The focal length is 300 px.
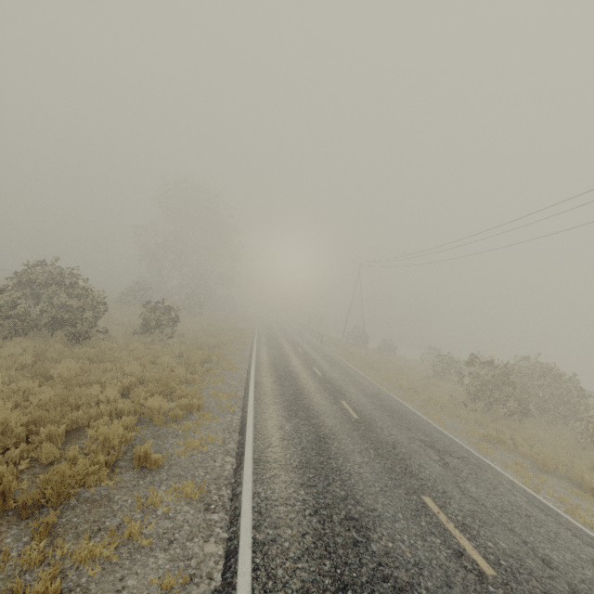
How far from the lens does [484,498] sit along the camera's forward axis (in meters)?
6.54

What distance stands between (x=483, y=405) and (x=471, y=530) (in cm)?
1370

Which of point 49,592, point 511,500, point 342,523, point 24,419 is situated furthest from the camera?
point 511,500

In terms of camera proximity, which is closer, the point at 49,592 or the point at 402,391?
the point at 49,592

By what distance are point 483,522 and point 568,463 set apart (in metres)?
7.99

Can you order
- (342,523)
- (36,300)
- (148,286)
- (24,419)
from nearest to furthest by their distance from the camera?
(342,523)
(24,419)
(36,300)
(148,286)

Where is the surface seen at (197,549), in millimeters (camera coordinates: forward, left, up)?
(4109, 1380, -3499)

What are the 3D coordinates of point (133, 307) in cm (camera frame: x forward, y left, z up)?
(2970, 1638, -107)

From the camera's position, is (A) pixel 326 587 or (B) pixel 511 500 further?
(B) pixel 511 500

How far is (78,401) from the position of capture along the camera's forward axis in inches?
304

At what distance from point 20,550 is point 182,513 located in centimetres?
193

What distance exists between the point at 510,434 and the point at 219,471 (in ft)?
42.5

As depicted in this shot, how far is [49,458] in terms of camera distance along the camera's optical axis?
5332mm

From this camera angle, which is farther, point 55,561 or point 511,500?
point 511,500

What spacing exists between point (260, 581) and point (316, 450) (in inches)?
146

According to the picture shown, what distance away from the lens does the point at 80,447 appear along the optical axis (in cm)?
586

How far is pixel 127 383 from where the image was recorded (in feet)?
30.5

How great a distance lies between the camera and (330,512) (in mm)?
5090

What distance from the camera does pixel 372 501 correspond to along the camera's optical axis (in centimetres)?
559

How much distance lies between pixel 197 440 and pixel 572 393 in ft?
62.1

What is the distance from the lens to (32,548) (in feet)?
11.5
